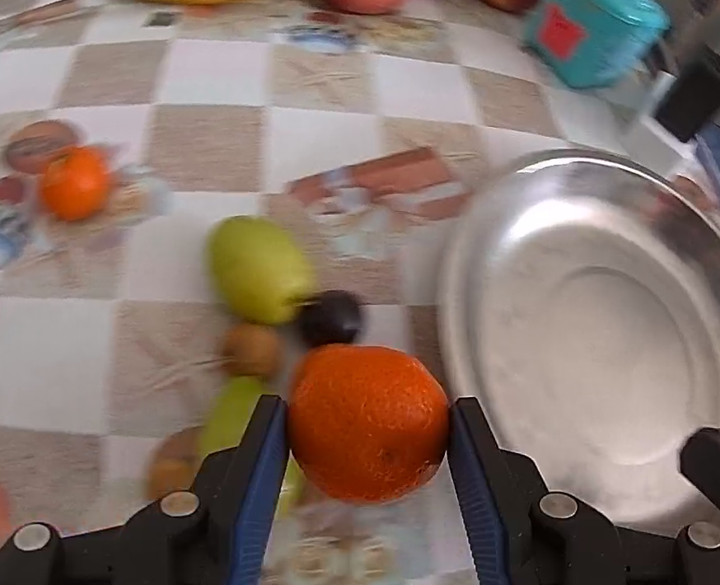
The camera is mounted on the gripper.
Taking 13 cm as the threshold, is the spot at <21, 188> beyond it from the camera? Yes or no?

yes

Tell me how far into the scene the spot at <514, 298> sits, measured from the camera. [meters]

0.249 m from the camera.

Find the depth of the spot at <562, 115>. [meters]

The spot at <562, 115> sits about 0.330 m away.

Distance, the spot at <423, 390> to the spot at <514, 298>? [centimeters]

Close to 15.3 cm.

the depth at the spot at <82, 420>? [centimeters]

Maybe 18.3 cm.

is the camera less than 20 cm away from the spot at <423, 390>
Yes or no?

yes

